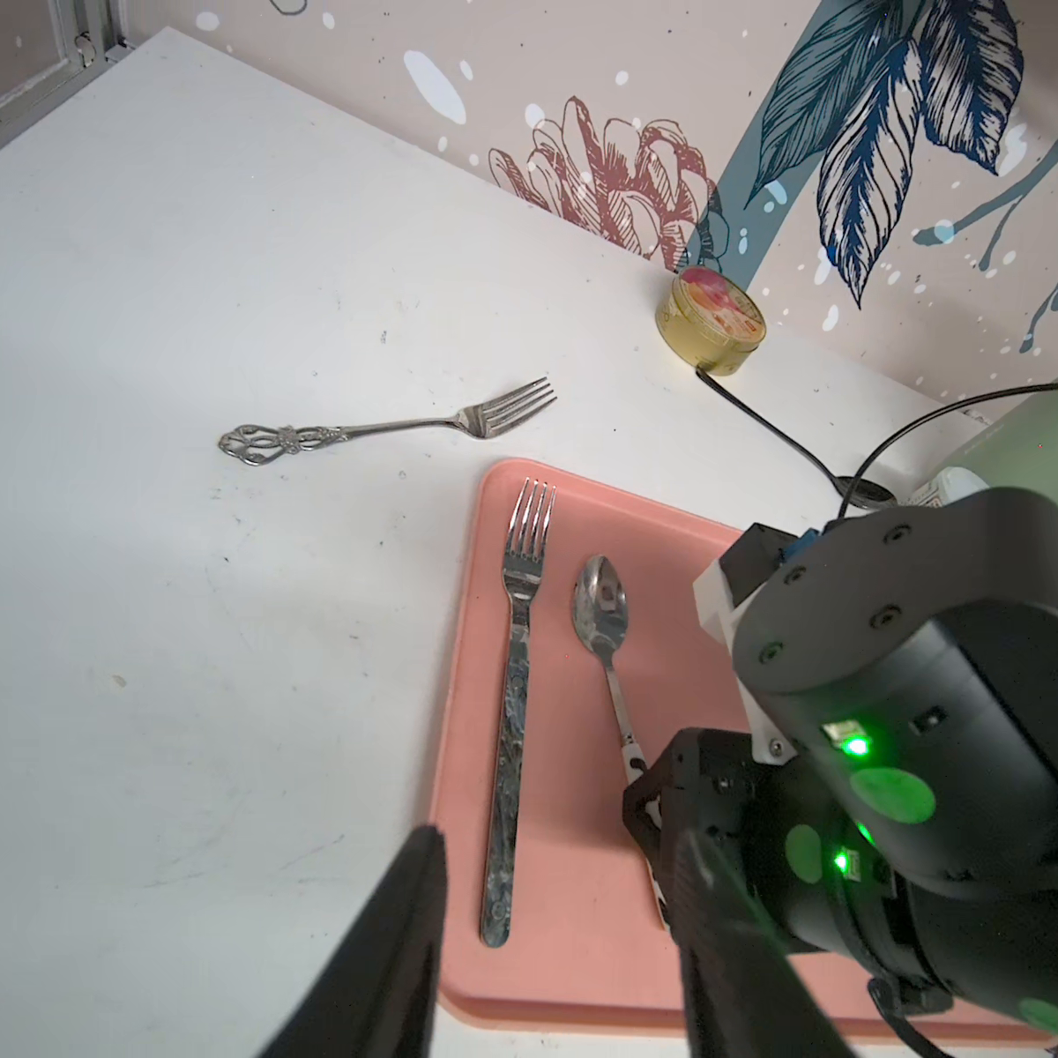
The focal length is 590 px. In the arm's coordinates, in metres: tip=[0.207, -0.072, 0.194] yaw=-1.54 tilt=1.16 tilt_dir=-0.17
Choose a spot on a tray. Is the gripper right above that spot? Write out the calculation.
Tray: pixel (585, 964)
Where the gripper would land: (368, 936)
Offset right in the image ≈ 0.092 m
Offset up in the image ≈ -0.007 m
Image right, in the arm's axes = (cos(yaw), sin(yaw)) = (cos(-1.54), sin(-1.54)) = (0.031, -1.000)
Image up, in the arm's axes = (-sin(yaw), cos(yaw)) = (1.000, 0.031)
Move = offset right · image right + offset up · image up = 0.092 · (0.031, -1.000) + (-0.007) · (1.000, 0.031) = (-0.004, -0.092) m
New position = tip + move = (0.207, -0.072) + (-0.004, -0.092) = (0.203, -0.164) m
Distance to move = √((-0.004)² + (-0.092)²) = 0.092 m
Lined up (within 0.02 m)? 0.092 ≥ 0.02, so no
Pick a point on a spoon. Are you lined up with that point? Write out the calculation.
Spoon: pixel (597, 600)
Where the gripper would land: (368, 936)
Offset right in the image ≈ 0.097 m
Offset up in the image ≈ 0.153 m
Image right, in the arm's axes = (cos(yaw), sin(yaw)) = (cos(-1.54), sin(-1.54)) = (0.031, -1.000)
Image up, in the arm's axes = (-sin(yaw), cos(yaw)) = (1.000, 0.031)
Move = offset right · image right + offset up · image up = 0.097 · (0.031, -1.000) + 0.153 · (1.000, 0.031) = (0.156, -0.092) m
New position = tip + move = (0.207, -0.072) + (0.156, -0.092) = (0.363, -0.164) m
Distance to move = √(0.156² + (-0.092)²) = 0.181 m
Lined up (within 0.02 m)? 0.181 ≥ 0.02, so no
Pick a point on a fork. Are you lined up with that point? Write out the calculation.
Fork: pixel (485, 420)
Where the gripper would land: (368, 936)
Offset right in the image ≈ 0.024 m
Offset up in the image ≈ 0.274 m
Image right, in the arm's axes = (cos(yaw), sin(yaw)) = (cos(-1.54), sin(-1.54)) = (0.031, -1.000)
Image up, in the arm's axes = (-sin(yaw), cos(yaw)) = (1.000, 0.031)
Move = offset right · image right + offset up · image up = 0.024 · (0.031, -1.000) + 0.274 · (1.000, 0.031) = (0.275, -0.016) m
New position = tip + move = (0.207, -0.072) + (0.275, -0.016) = (0.482, -0.088) m
Distance to move = √(0.275² + (-0.016)²) = 0.275 m
Lined up (within 0.02 m)? 0.275 ≥ 0.02, so no
